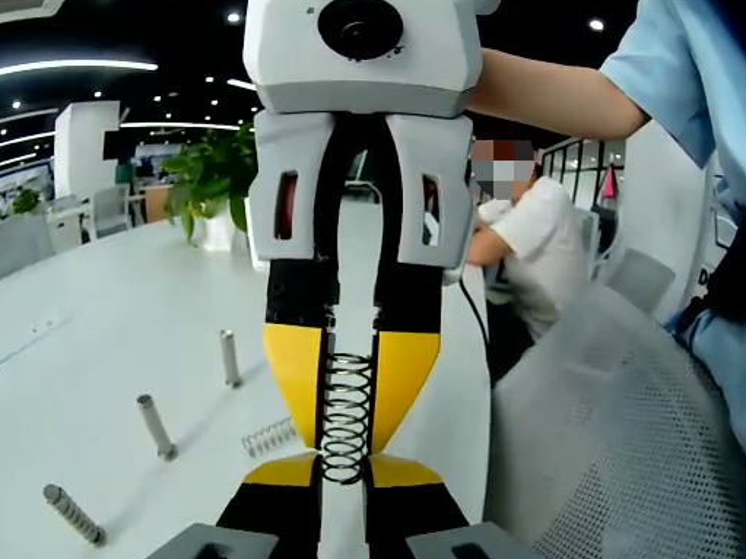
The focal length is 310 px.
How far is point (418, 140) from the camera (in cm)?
9.3
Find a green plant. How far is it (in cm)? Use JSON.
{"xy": [215, 170], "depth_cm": 54.1}
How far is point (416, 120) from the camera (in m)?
0.091
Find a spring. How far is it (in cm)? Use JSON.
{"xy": [355, 403], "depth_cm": 10.7}
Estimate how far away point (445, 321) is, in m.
0.431
